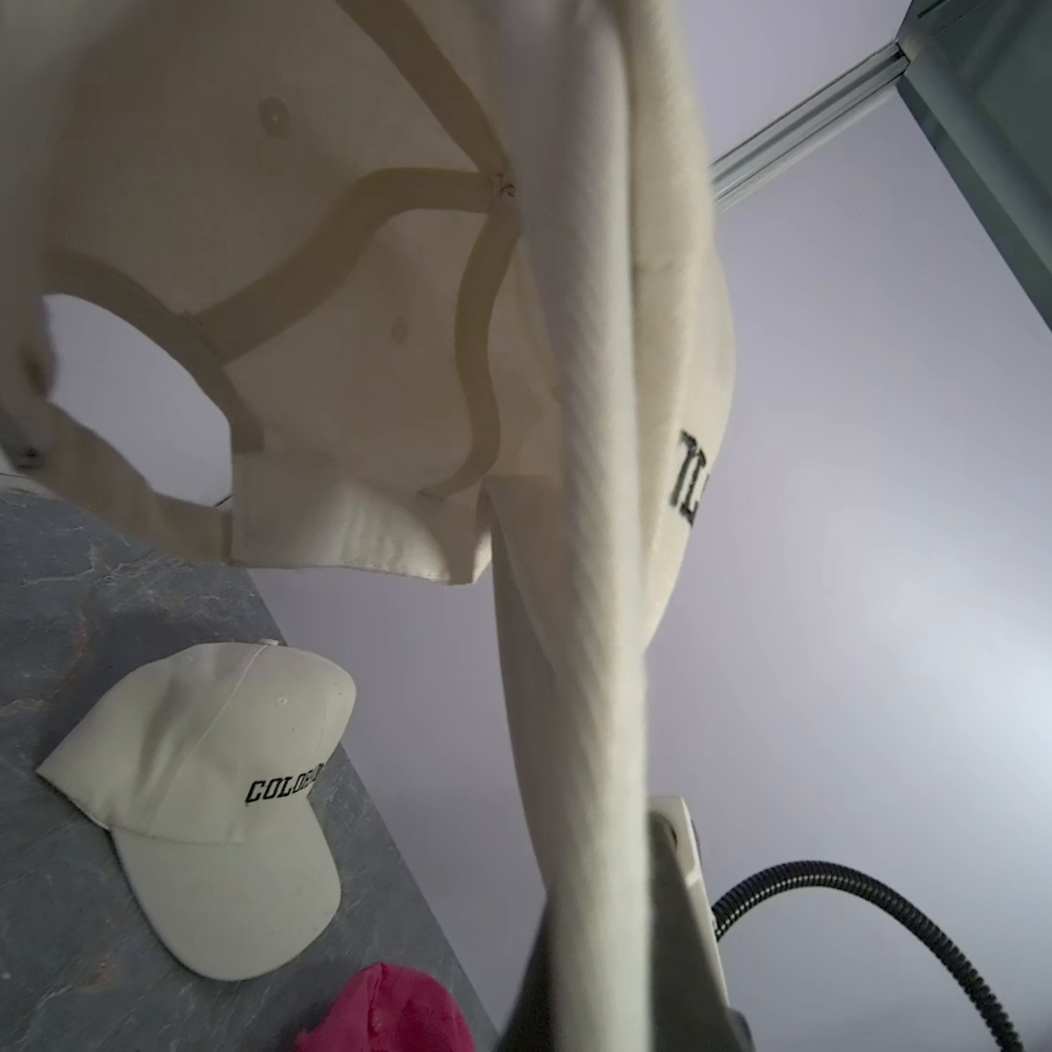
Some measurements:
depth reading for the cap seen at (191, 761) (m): 0.387
